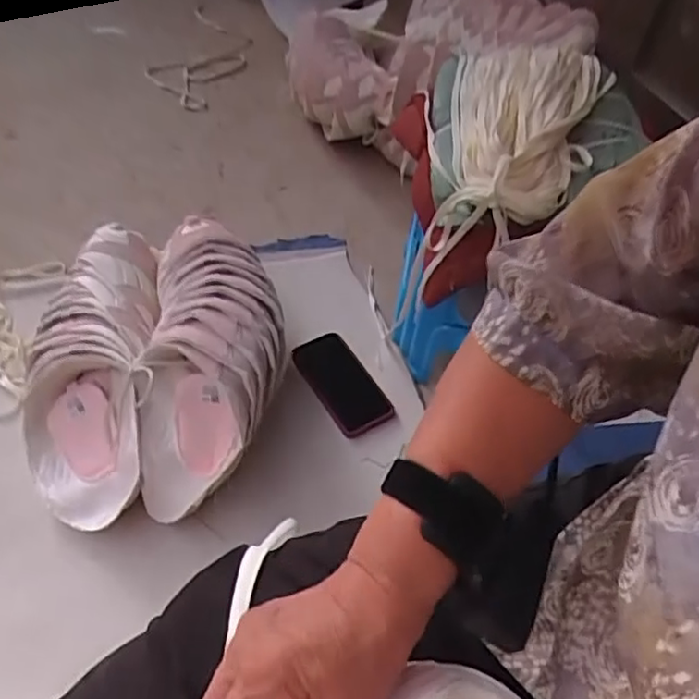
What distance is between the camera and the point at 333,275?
1.13 m

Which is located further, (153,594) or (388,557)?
(153,594)

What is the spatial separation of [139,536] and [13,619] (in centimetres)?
15.4

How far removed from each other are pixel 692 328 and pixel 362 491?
0.60m

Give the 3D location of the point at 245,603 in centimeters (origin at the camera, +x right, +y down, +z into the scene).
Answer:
(-6.3, 15.3, 38.9)

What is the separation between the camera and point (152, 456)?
765mm

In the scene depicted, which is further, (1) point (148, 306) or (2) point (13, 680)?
(1) point (148, 306)

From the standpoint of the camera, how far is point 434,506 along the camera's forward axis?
299 mm

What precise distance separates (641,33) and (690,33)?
0.304ft

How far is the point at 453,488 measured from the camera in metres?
0.30

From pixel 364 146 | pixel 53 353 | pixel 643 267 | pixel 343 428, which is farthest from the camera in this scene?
pixel 364 146

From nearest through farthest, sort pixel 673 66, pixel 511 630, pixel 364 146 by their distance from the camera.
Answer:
pixel 511 630, pixel 673 66, pixel 364 146

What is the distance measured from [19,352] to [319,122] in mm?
767

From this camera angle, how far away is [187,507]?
76.5cm

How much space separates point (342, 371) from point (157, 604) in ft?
1.26

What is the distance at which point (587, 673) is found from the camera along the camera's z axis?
0.985 ft

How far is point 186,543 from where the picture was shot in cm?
75.7

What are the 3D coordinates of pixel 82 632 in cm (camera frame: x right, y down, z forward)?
(-29.6, 31.4, 71.4)

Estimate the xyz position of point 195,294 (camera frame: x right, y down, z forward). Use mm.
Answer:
(-197, -70, 824)

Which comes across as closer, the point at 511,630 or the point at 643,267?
the point at 643,267

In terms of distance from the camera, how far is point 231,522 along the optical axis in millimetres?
785

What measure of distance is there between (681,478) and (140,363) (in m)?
0.65

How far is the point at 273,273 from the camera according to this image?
3.741ft
